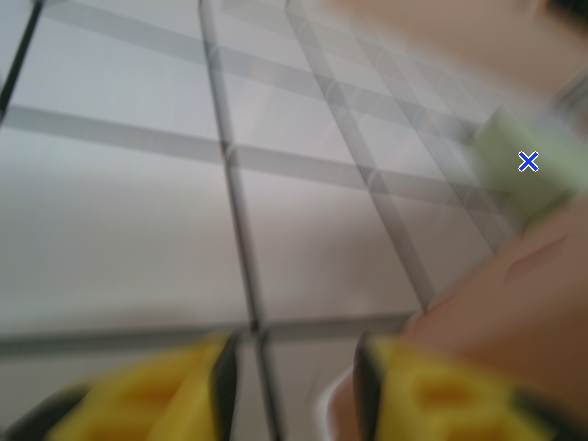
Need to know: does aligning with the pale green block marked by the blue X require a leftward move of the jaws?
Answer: no
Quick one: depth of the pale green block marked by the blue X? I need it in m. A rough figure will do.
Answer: 0.29 m
